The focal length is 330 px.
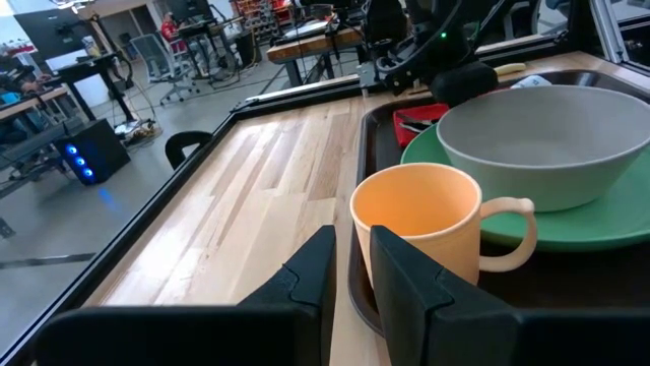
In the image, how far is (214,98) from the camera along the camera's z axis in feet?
14.573

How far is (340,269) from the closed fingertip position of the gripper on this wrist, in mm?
204

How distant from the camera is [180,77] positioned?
4.636 metres

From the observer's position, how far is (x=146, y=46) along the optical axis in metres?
4.399

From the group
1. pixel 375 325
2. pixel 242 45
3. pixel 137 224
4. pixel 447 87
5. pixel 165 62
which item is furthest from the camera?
pixel 242 45

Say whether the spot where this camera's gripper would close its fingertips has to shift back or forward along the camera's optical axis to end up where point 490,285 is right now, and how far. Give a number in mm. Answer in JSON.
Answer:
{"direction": "forward", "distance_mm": 137}

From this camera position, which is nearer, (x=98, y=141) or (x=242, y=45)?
(x=98, y=141)

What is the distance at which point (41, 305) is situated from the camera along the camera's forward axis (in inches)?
71.36

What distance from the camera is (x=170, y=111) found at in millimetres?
4443

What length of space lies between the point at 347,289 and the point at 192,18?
5117mm

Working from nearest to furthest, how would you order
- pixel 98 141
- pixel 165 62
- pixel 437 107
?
pixel 437 107, pixel 98 141, pixel 165 62

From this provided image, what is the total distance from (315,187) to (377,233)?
0.343m

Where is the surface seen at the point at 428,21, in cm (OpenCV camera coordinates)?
(11.3, -18.3, 36.4)

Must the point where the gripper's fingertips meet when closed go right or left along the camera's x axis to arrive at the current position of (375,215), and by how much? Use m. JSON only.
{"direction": "right", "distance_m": 0.026}

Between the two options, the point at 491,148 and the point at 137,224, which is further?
the point at 137,224

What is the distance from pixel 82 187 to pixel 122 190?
64.2 centimetres

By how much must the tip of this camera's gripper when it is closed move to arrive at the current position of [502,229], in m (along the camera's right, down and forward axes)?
(0.123, 0.014, 0.139)

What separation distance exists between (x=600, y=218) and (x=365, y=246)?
20.8 centimetres

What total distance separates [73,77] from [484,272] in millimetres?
4330

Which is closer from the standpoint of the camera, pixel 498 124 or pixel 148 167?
pixel 498 124

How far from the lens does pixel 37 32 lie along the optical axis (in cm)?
314.0

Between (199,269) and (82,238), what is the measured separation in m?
2.591

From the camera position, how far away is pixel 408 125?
0.513m

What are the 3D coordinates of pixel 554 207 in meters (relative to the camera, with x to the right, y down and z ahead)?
(0.190, 0.018, 0.273)

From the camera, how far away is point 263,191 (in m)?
0.463

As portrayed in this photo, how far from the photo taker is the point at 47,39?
3.216m

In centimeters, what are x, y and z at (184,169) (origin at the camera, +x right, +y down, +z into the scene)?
(-24.5, -2.9, 56.4)
